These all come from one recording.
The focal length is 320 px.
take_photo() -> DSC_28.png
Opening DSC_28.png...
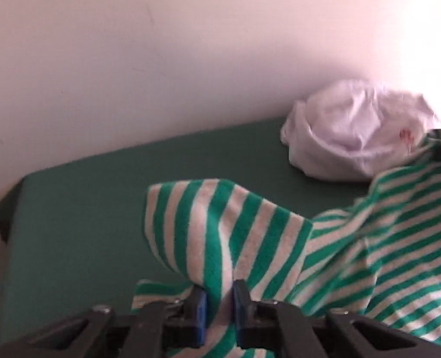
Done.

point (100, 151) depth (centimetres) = 56.8
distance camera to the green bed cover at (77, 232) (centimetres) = 37.4
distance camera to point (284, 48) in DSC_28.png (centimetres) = 58.5
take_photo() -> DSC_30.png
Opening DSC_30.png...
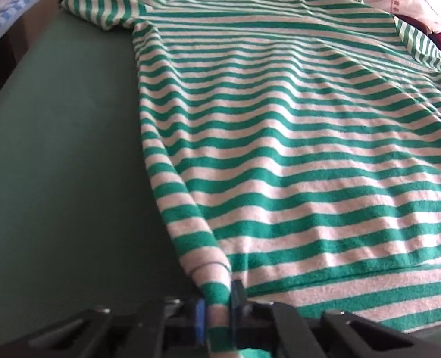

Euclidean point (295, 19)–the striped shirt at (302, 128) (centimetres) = 23.1
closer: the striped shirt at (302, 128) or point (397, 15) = striped shirt at (302, 128)
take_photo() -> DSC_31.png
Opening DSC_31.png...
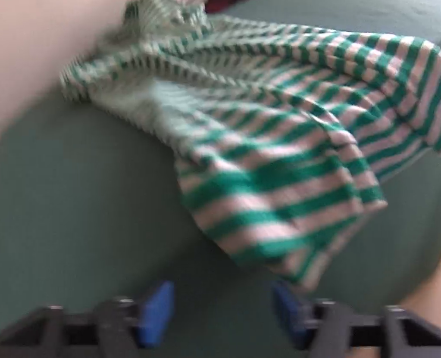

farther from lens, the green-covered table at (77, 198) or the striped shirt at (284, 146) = green-covered table
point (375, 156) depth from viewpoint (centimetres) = 20.7
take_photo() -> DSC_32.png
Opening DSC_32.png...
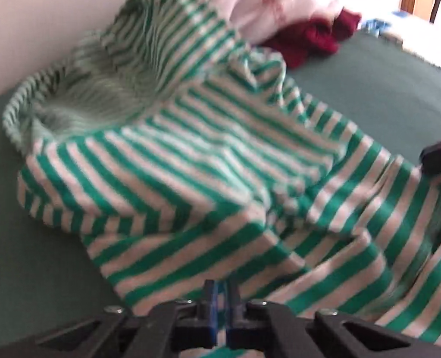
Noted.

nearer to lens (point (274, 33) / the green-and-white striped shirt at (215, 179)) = green-and-white striped shirt at (215, 179)
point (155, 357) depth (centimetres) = 6.4
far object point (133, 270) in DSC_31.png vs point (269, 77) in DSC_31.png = point (269, 77) in DSC_31.png
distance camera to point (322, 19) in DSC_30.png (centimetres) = 46.1
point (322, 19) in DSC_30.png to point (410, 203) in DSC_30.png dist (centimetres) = 37.1
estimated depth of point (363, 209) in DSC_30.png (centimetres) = 20.9
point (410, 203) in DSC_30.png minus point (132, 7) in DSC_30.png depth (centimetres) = -15.8
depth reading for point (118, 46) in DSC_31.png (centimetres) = 66.0
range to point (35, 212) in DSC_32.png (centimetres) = 22.3
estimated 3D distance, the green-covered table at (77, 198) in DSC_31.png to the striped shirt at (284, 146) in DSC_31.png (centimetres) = 19.6
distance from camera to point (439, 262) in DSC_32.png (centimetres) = 16.7
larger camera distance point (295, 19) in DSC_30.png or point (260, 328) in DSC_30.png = point (295, 19) in DSC_30.png
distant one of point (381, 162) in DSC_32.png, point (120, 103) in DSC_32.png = point (120, 103) in DSC_32.png
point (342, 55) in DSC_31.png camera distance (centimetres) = 23.1
